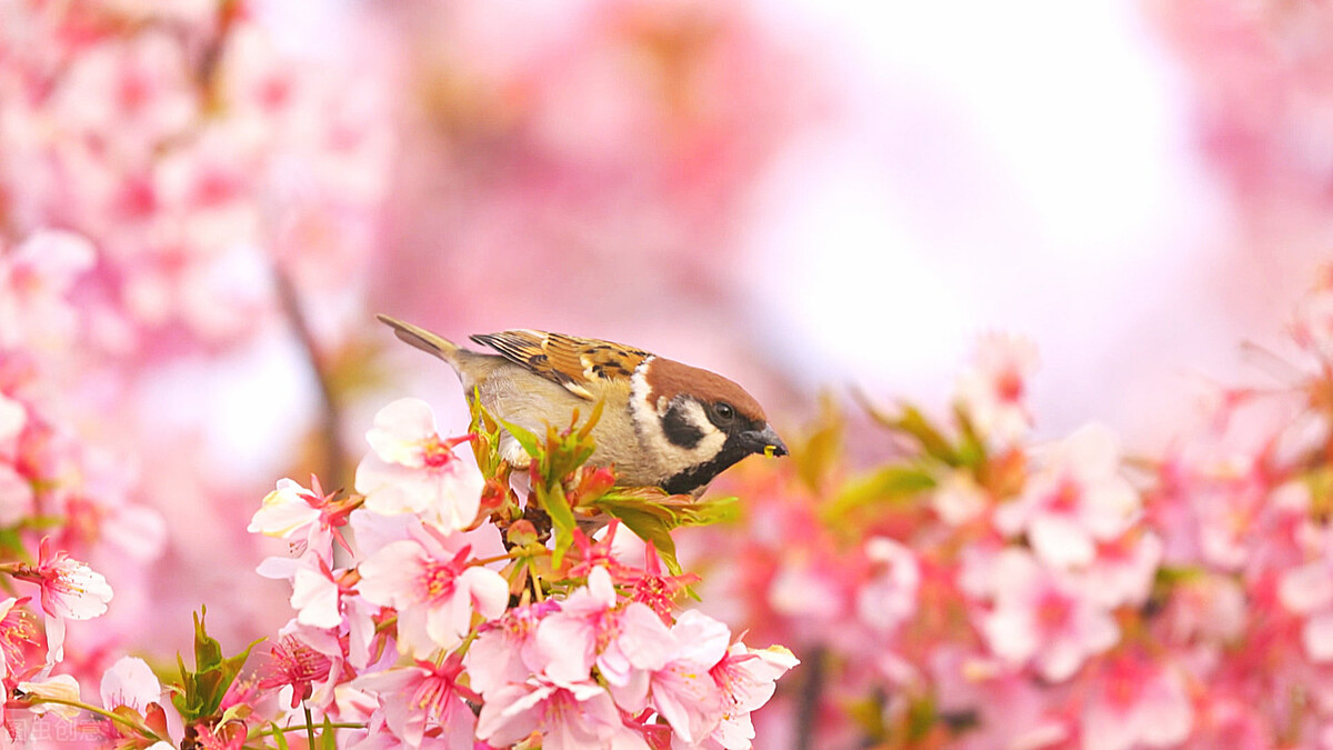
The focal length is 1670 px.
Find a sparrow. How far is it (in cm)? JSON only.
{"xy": [631, 391], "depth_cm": 57.2}
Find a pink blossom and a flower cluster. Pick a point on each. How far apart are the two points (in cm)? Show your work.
Pink blossom: pixel (432, 590), depth ≈ 44.0 cm
Flower cluster: pixel (489, 616), depth ≈ 43.8 cm
Gap across the image ≈ 1.7 cm
Depth gap = 44.0 - 43.8 = 0.2 cm
Straight-line distance = √(gap across the image² + depth gap²) = √(1.7² + 0.2²) = 1.7 cm
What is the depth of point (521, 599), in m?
0.45
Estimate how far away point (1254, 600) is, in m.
0.76
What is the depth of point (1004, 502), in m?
0.75
